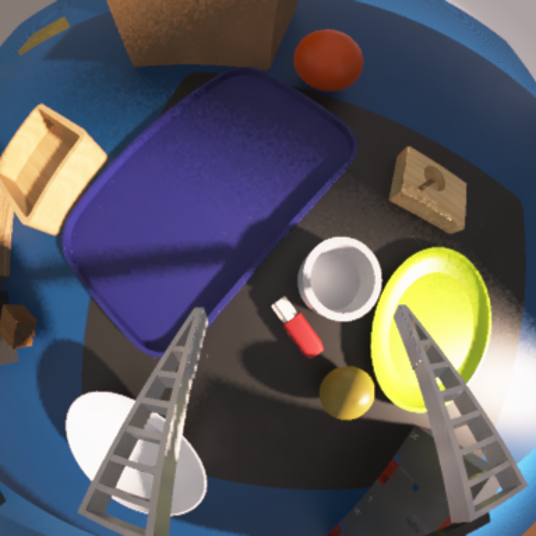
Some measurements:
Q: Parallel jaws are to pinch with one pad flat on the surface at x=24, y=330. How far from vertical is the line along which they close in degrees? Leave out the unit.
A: 90
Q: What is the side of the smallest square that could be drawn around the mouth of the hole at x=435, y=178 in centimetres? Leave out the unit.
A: 3
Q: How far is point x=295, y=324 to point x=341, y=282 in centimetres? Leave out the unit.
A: 5
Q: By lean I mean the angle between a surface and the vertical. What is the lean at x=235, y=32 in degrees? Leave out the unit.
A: 0
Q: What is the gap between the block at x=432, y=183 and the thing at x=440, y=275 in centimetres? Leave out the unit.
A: 2
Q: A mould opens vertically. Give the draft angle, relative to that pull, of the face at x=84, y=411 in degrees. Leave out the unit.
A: 43
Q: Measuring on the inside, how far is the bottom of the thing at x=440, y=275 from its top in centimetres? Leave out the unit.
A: 1
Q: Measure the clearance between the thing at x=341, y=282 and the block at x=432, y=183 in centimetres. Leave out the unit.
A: 6
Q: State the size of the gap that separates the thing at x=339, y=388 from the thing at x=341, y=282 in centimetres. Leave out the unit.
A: 3
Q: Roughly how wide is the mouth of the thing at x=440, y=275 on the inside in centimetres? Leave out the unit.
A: 14
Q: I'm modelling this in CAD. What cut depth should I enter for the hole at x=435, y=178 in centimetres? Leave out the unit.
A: 1
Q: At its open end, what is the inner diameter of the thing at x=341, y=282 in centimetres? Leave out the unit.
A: 5
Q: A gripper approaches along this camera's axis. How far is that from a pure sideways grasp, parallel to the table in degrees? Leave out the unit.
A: 83
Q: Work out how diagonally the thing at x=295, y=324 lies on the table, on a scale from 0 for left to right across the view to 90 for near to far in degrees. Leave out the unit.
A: 55
